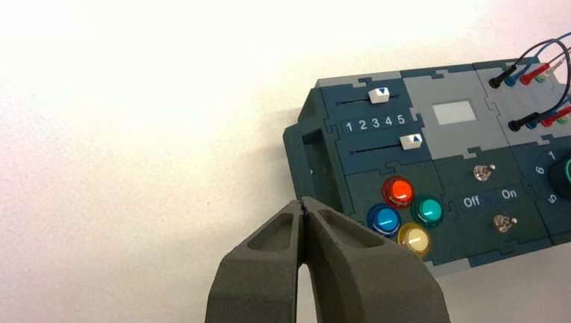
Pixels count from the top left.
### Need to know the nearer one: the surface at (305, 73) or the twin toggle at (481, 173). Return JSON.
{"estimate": "twin toggle at (481, 173)"}

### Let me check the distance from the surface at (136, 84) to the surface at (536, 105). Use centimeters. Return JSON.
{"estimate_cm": 49.1}

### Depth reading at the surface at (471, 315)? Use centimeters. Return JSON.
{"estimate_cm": 38.0}

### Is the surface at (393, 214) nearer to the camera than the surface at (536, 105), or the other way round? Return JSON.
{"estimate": "surface at (393, 214)"}

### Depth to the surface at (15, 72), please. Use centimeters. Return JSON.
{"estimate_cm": 38.6}

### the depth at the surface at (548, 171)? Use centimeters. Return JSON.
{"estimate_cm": 36.0}

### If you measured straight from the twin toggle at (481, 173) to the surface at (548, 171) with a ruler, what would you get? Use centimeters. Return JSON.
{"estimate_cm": 8.6}

